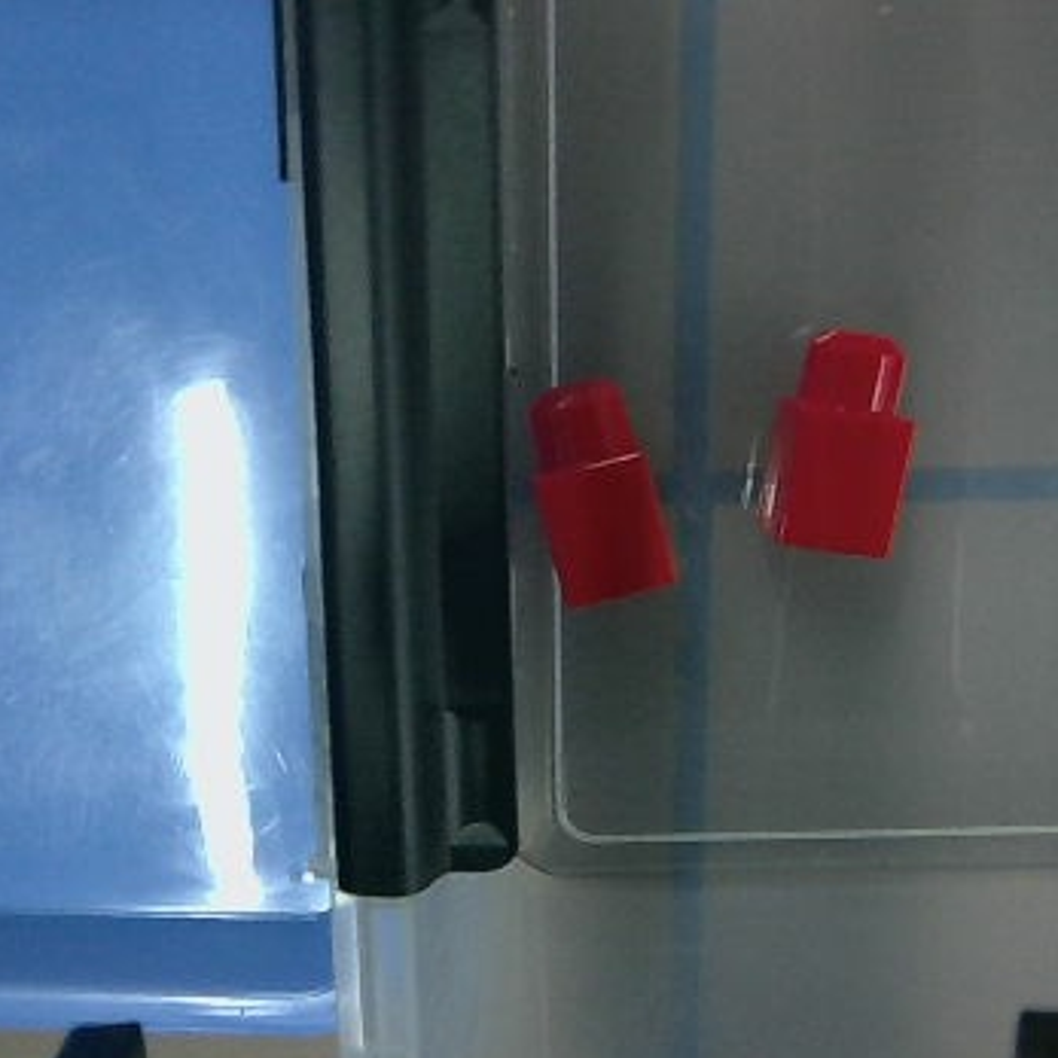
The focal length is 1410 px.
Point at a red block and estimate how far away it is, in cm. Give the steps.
Pixel: (599, 504)
Edges: (567, 385), (624, 597)
Size in pixels = sqrt((624 - 567)^2 + (597 - 385)^2) = 220 px
Real size: about 5.9 cm
Depth = focal length * real size / size in pixels = 1410 * 5.9 / 220 = 37.8 cm
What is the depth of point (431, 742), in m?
0.249
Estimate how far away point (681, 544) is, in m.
0.416
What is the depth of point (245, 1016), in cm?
41.8
